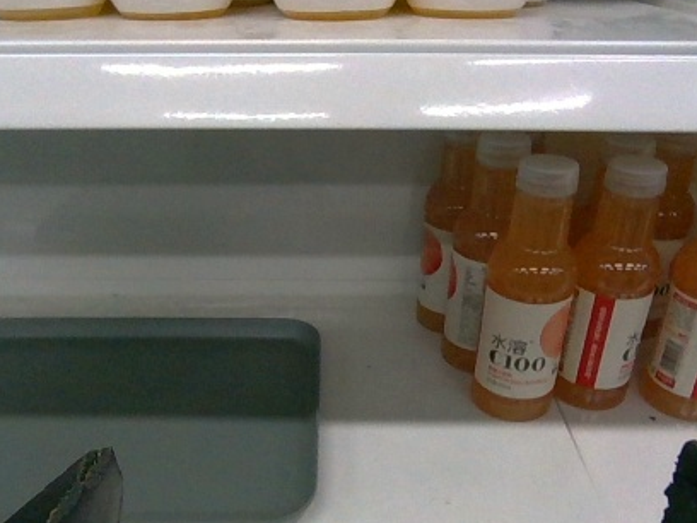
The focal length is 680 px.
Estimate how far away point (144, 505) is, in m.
0.439
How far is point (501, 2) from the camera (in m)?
0.308
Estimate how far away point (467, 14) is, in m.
0.313
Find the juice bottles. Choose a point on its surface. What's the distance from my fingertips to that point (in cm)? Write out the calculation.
Where the fingertips would meet: pixel (384, 467), depth ≈ 10.1 cm
Juice bottles: pixel (583, 311), depth ≈ 49.7 cm
Forward = object depth - fingertip depth = 49.7 - 10.1 = 39.6 cm
Right of the fingertips ≈ 18.0 cm
Down from the fingertips ≈ -2.4 cm
Straight-line distance = √(forward² + right² + down²) = √(39.6² + 18.0² + (-2.4)²) = 43.6 cm
